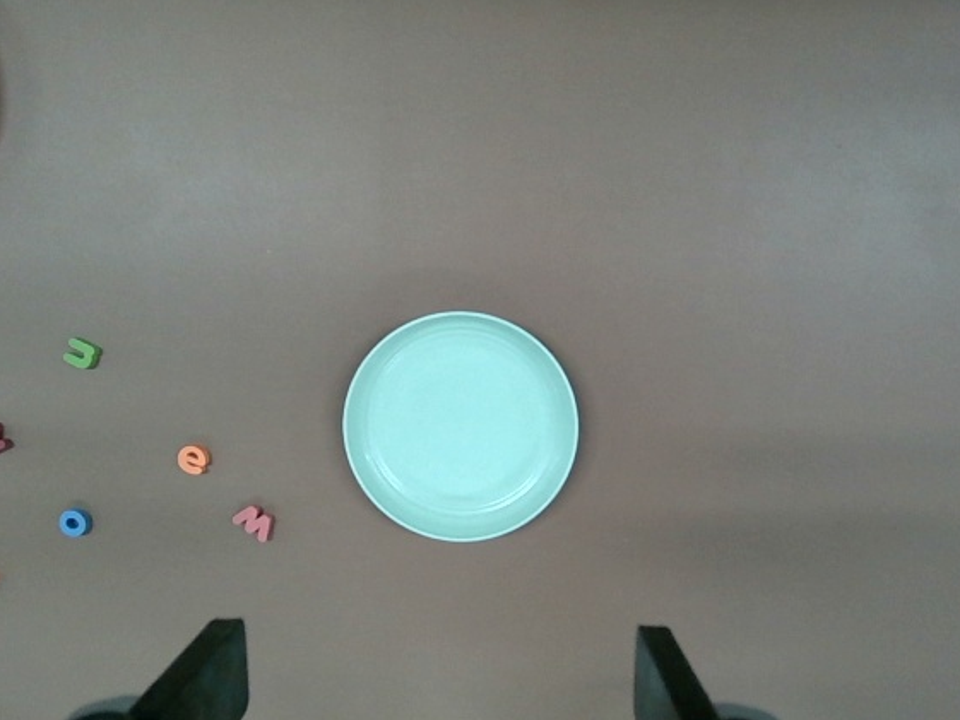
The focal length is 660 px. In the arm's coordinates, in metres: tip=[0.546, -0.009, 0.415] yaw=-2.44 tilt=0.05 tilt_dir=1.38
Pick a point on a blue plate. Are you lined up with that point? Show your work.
Blue plate: pixel (461, 407)
Spot straight below the gripper: (490, 397)
Offset right in the image ≈ -0.026 m
Offset up in the image ≈ -0.009 m
Image right, in the arm's axes = (cos(yaw), sin(yaw)) = (cos(-2.44), sin(-2.44)) = (-0.764, -0.645)
Image up, in the arm's axes = (-sin(yaw), cos(yaw)) = (0.645, -0.764)
Move = offset right * image right + offset up * image up = -0.026 * (-0.764, -0.645) + (-0.009) * (0.645, -0.764) = (0.014, 0.024) m
Goal = tip + move = (0.546, -0.009) + (0.014, 0.024) = (0.560, 0.015) m
Length of the move = sqrt(0.014^2 + 0.024^2) = 0.028 m
Lined up (within 0.02 m)? 0.028 >= 0.02, so no
